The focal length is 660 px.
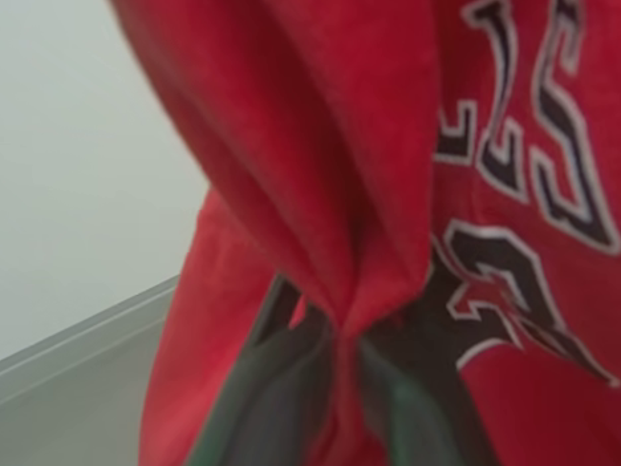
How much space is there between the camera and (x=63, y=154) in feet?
2.357

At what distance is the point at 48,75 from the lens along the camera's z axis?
2.238ft

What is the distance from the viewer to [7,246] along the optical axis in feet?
2.344

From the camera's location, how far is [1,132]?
0.678m

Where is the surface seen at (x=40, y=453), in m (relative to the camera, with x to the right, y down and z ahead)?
(-0.286, 0.235, 0.722)

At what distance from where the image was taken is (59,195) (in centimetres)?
72.9

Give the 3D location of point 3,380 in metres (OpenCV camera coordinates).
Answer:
(-0.339, 0.164, 0.756)

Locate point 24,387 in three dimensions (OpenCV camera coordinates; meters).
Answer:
(-0.324, 0.176, 0.775)

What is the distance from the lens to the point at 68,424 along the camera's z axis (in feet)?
2.503

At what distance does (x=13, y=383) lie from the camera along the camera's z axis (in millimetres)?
764

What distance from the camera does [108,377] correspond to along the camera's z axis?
2.711 ft

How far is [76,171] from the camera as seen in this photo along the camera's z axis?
73.2 cm
